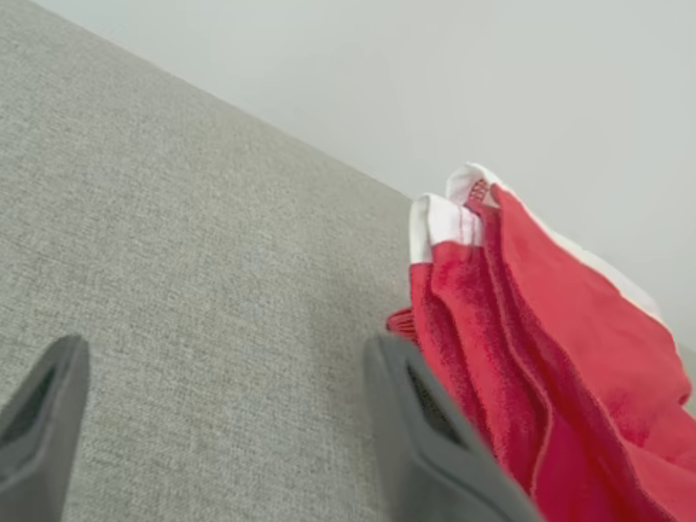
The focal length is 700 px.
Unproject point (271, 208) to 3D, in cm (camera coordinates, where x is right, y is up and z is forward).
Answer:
(-3.4, 2.2, 30.0)

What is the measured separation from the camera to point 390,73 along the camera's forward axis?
0.586m

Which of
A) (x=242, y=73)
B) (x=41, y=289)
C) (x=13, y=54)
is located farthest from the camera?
(x=242, y=73)

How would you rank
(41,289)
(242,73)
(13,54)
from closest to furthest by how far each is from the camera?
(41,289)
(13,54)
(242,73)

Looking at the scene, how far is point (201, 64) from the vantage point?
55.7cm

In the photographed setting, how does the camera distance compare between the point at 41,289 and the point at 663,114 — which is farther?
the point at 663,114

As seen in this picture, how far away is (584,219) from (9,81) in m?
0.552

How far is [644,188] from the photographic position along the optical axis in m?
0.680

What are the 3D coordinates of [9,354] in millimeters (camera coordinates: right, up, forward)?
(-86, -24, 165)

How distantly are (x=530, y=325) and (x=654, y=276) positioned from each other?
0.576 meters

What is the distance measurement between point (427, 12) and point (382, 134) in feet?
0.340

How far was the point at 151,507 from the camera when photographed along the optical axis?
16.0 centimetres

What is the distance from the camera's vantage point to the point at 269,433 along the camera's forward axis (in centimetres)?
19.8

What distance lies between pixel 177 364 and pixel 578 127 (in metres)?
0.523

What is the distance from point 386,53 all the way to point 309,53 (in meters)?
0.061

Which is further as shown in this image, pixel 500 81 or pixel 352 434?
pixel 500 81

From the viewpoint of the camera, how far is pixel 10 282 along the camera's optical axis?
0.182m

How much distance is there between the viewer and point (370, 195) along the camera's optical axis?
37.8 centimetres

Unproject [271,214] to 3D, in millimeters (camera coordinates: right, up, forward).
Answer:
(-33, 20, 296)

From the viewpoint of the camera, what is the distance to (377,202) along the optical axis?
14.89 inches

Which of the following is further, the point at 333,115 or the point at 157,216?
the point at 333,115

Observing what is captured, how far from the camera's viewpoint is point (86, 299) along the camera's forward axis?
194 mm

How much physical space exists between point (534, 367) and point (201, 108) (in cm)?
21.2
